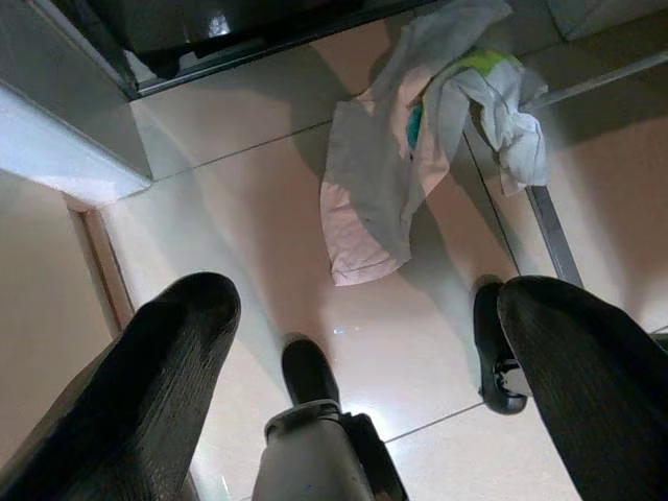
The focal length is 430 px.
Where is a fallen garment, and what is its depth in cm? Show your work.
Location: (387, 157)
Endpoints: (321, 194), (531, 72)
Apparent span = √((531 − 321)² + (194 − 72)²) = 243 px
Actual span ≈ 34.9 cm
Distance = focal length × actual span / apparent span = 430 × 34.9 / 243 = 61.8 cm
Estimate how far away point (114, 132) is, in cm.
53.9
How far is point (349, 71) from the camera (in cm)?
64.0
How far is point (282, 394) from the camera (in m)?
0.63
